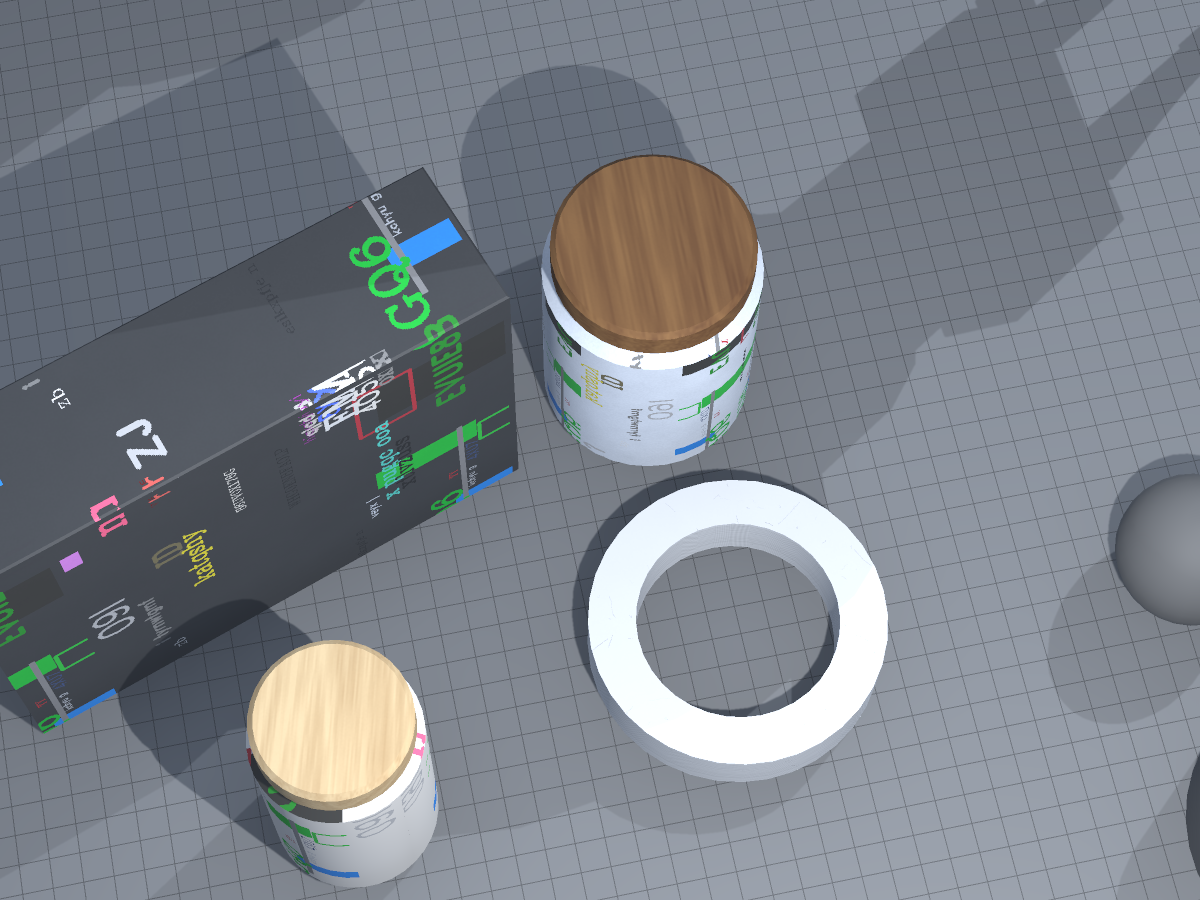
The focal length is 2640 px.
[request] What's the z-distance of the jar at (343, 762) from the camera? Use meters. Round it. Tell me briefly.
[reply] The camera sees the jar at (343, 762) at a depth of 0.86 m.
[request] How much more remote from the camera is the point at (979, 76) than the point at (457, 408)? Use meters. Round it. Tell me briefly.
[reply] With the point at (457, 408) set to zero depth, the point at (979, 76) sits at 0.16 m.
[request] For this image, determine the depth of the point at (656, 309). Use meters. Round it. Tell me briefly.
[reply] From where the picture was taken, the point at (656, 309) is about 0.93 m away.
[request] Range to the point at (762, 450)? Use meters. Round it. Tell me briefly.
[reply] The range from the camera to the point at (762, 450) is 1.03 m.
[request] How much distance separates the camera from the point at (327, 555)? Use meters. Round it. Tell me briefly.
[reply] Along the camera's viewing axis, the point at (327, 555) is 0.99 m out.
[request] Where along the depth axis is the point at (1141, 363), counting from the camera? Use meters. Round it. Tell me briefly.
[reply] The point at (1141, 363) is at a depth of 1.05 m.
